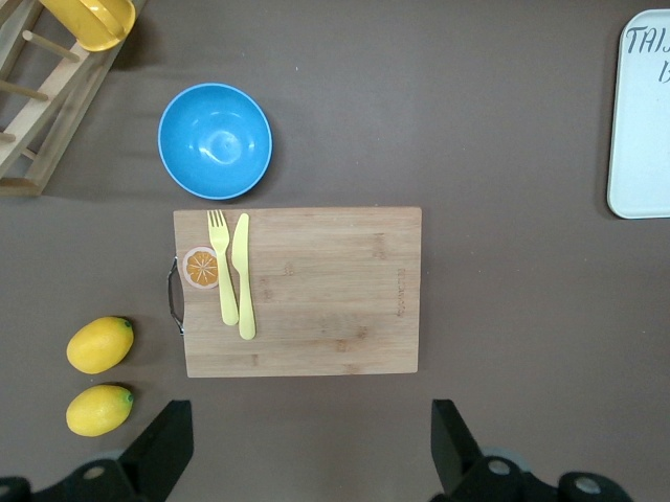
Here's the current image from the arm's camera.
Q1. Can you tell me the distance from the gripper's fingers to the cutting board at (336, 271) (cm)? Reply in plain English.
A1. Measured at the fingertips, my distance to the cutting board at (336, 271) is 39.0 centimetres.

